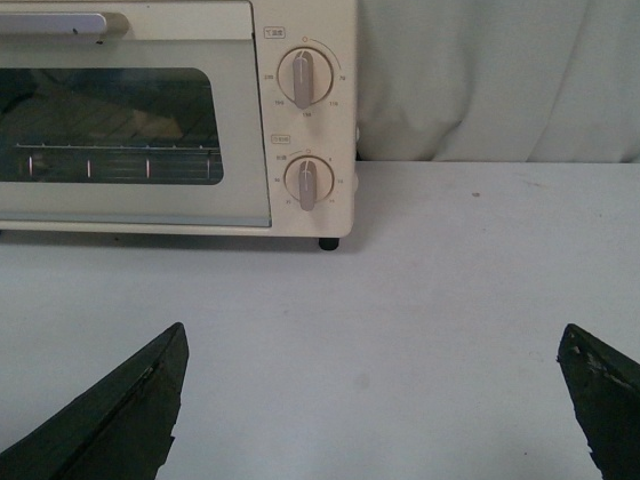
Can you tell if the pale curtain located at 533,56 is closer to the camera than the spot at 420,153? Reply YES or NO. YES
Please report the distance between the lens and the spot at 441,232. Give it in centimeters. 42.0 cm
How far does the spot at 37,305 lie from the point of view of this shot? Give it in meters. 0.336 m
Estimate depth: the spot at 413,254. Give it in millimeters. 390 mm
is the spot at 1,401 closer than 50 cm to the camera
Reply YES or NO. YES
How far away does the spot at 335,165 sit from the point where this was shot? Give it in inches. 12.7 in
